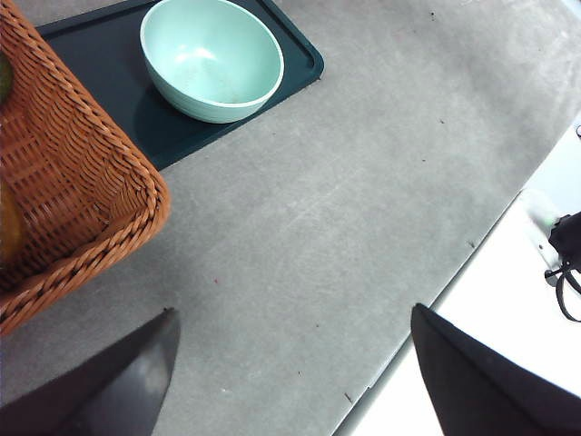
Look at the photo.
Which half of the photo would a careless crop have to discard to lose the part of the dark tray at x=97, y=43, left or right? left
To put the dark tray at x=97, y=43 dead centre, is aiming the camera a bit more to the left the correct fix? yes
